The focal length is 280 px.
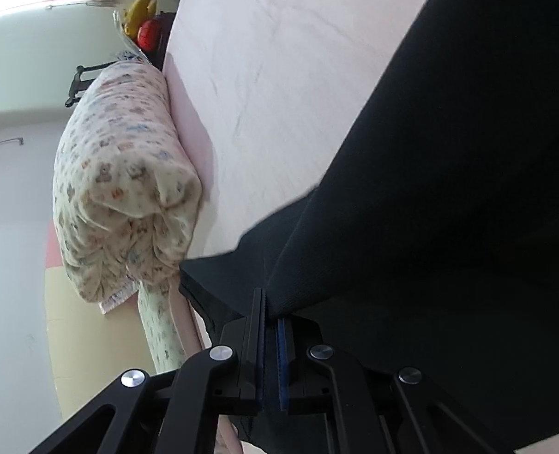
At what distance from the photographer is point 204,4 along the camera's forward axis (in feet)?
1.516

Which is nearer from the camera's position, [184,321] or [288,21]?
[288,21]

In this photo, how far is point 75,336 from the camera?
0.885 metres

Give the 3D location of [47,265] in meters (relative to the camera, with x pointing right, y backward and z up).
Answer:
(-1.124, -1.030, -0.191)

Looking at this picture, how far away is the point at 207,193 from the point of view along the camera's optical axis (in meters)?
0.510

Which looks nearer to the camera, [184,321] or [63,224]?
[63,224]

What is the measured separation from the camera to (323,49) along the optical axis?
23.3 cm

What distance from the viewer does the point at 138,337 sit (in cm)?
97.4

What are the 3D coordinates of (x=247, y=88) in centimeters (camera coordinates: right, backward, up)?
(-4.3, -35.3, 18.9)

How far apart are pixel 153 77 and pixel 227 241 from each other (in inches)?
25.03

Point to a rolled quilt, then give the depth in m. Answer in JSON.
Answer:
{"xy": [123, 183], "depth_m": 0.445}

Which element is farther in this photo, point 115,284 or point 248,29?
point 115,284

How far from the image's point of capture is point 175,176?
1.558 feet

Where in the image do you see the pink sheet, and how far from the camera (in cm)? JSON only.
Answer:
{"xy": [271, 40], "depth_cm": 29.3}

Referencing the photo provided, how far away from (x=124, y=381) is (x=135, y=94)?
73.9 centimetres

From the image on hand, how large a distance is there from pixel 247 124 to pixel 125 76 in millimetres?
580

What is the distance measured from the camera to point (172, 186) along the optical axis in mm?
474

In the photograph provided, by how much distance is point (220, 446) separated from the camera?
516mm

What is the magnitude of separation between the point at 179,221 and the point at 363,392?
54.9cm
